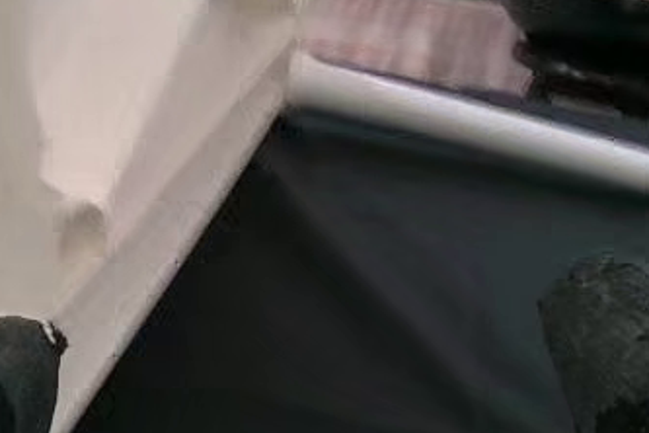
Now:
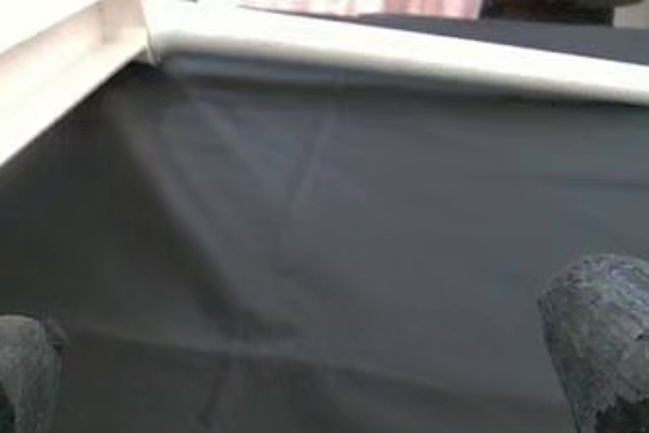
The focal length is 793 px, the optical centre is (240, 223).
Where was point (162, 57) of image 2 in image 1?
[294, 112]
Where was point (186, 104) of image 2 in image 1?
[330, 168]
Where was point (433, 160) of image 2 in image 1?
[581, 259]
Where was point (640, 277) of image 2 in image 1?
on the gripper
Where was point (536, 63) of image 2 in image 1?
out of view
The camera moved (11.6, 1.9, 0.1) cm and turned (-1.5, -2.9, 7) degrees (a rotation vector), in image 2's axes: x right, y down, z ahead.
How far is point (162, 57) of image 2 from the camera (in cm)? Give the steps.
Same point in image 1: (294, 112)
Lens distortion: small
Without the rotation = (294, 112) rotated by (1.5, 2.9, -7) degrees = (319, 82)
Parallax in x = 319 - 162 = 157 px
Pixels from centre = 319 - 240 = 79 px
Depth = (focal length × move right - pixels from centre × move ahead) / parallax = (793 × 11.6 - 79 × 0.1) / 157 = (9198.8 - 7.9) / 157 = 9190.9 / 157 = 58.5 cm
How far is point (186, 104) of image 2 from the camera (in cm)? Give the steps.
Same point in image 1: (330, 168)
Lens distortion: small
Without the rotation = (330, 168) rotated by (1.5, 2.9, -7) degrees = (362, 134)
Parallax in x = 362 - 186 = 176 px
Pixels from centre = 362 - 240 = 122 px
Depth = (focal length × move right - pixels from centre × move ahead) / parallax = (793 × 11.6 - 122 × 0.1) / 176 = (9198.8 - 12.2) / 176 = 9186.6 / 176 = 52.2 cm
